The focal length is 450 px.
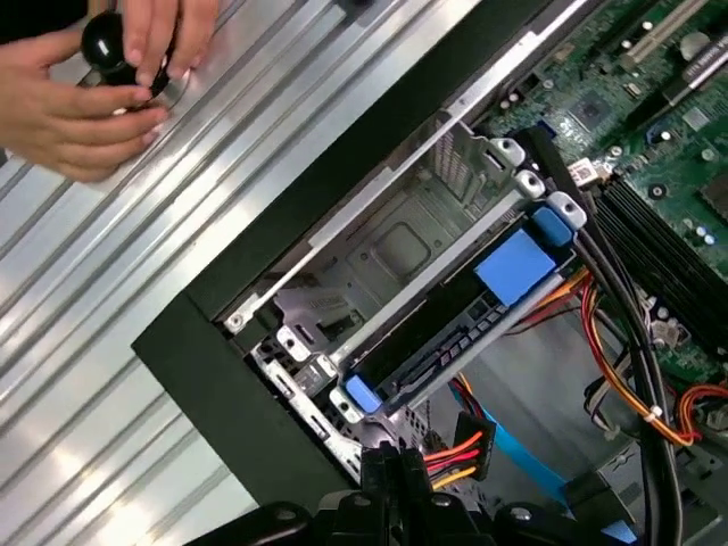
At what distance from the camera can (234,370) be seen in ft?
0.61

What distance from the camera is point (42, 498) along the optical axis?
1.290 ft

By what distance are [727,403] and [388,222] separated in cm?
25.5

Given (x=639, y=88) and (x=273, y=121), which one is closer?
(x=639, y=88)

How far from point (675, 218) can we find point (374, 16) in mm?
266

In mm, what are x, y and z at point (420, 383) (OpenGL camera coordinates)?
(25, -47, -199)

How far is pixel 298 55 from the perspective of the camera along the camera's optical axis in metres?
0.36

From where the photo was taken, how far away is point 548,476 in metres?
0.20

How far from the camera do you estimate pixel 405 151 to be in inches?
7.11

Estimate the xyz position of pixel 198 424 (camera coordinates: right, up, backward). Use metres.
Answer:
(-0.069, -0.061, -0.188)

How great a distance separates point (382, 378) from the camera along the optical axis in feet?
0.64

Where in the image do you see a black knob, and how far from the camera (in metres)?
[112,44], 0.329 metres

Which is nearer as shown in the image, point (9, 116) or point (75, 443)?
point (9, 116)

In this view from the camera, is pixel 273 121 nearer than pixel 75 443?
Yes

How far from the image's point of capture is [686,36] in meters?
0.30

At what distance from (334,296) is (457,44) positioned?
0.18m

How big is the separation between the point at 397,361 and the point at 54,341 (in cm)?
35.0

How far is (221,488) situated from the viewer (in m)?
0.37
